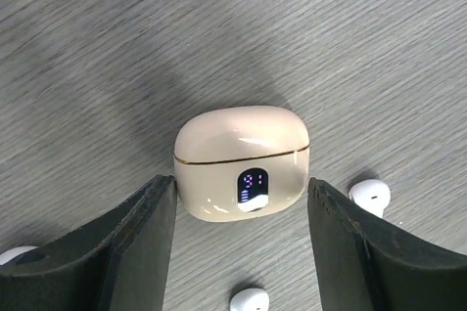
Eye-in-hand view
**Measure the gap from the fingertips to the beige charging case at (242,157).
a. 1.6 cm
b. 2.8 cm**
a

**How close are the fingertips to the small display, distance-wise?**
0.8 cm

